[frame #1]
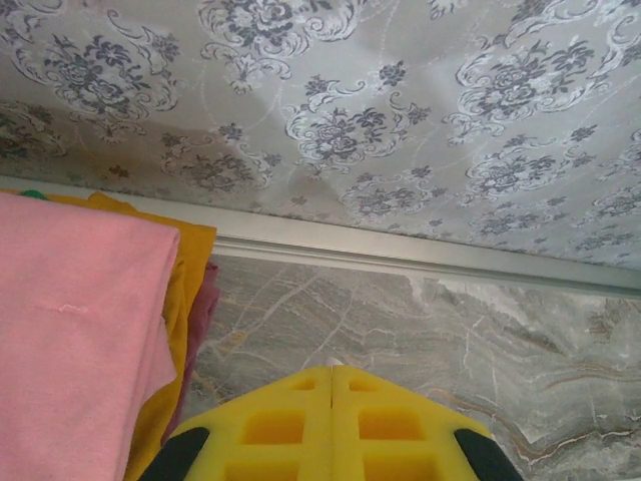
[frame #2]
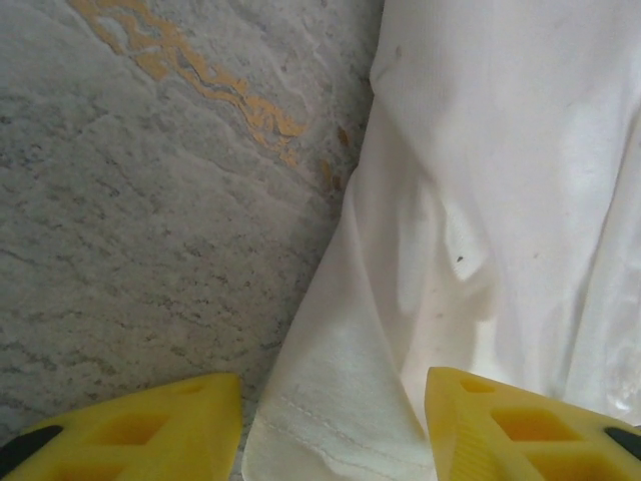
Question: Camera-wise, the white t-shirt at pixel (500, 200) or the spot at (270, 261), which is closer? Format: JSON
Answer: {"result": "spot at (270, 261)"}

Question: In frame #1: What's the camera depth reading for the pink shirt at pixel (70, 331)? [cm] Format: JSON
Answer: {"result_cm": 15.3}

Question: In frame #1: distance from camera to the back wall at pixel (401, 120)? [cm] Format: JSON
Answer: {"result_cm": 19.6}

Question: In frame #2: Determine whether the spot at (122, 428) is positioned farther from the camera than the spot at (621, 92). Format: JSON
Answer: {"result": false}

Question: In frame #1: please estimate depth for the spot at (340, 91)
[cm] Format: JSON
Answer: {"result_cm": 17.7}

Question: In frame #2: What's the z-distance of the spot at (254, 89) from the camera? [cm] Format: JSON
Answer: {"result_cm": 7.7}

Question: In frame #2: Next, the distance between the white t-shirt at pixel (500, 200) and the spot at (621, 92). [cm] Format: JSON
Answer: {"result_cm": 7.1}

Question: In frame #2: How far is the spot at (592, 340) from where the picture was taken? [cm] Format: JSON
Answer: {"result_cm": 17.1}

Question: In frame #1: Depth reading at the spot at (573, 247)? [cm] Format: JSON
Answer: {"result_cm": 37.4}

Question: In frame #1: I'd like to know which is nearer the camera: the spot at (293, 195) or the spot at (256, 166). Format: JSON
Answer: {"result": "spot at (256, 166)"}

